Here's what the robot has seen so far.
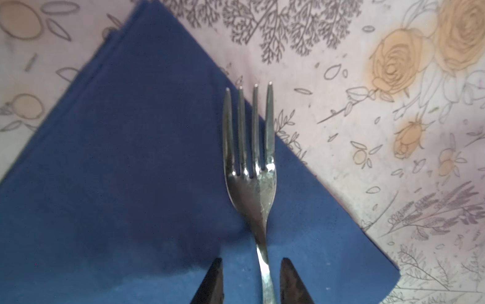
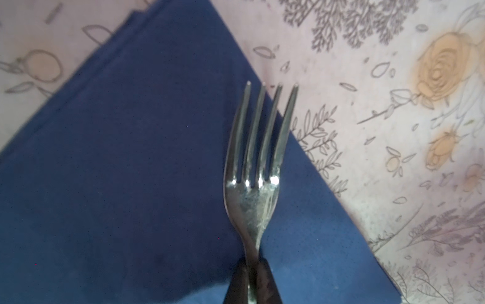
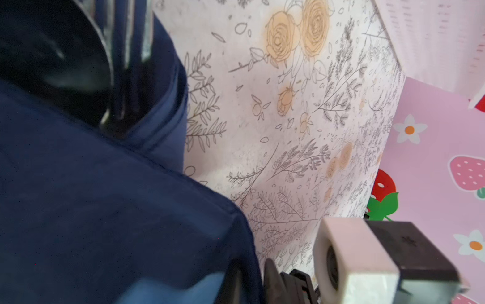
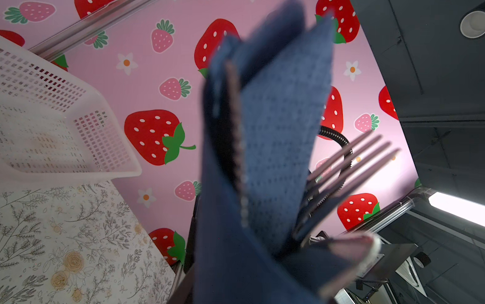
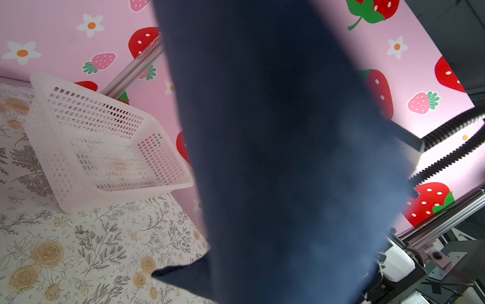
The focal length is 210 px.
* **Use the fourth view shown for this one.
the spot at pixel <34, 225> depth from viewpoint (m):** 0.38
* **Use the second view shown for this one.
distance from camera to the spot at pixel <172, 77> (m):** 0.06
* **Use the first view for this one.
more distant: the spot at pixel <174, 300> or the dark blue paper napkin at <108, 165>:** spot at pixel <174, 300>
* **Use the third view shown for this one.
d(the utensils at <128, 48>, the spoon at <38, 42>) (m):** 0.02
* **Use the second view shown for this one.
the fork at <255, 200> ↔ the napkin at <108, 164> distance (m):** 0.05
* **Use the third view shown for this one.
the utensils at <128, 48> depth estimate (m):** 0.07
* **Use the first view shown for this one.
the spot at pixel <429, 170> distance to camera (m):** 0.12
